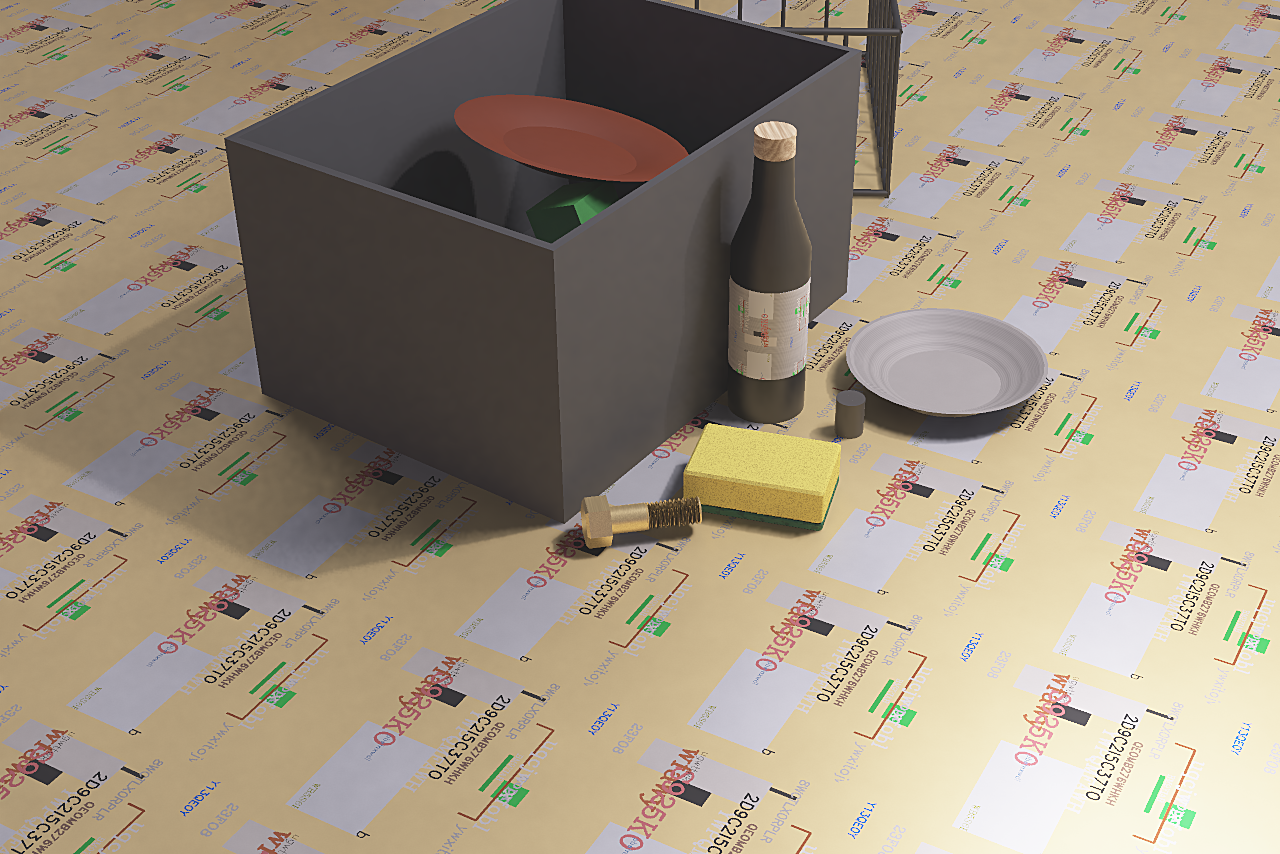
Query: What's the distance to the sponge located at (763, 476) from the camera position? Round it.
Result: 1.3 meters
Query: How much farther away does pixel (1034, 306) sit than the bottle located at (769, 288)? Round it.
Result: 0.2 meters
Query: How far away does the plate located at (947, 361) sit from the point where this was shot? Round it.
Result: 1.5 meters
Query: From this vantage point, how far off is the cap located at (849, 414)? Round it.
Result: 1.4 meters
